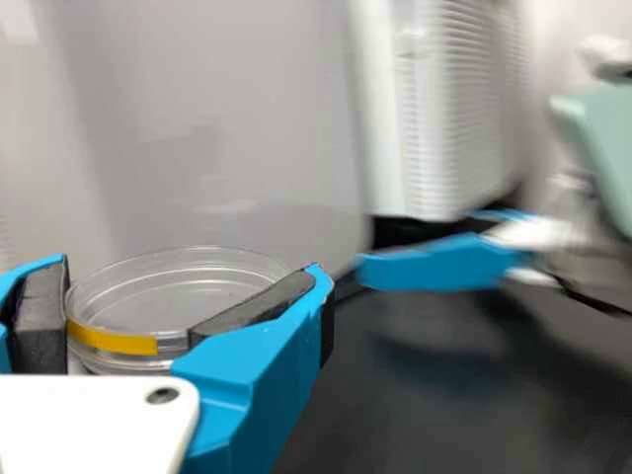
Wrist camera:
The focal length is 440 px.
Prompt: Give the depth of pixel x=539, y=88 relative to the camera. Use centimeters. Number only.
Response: 53.4

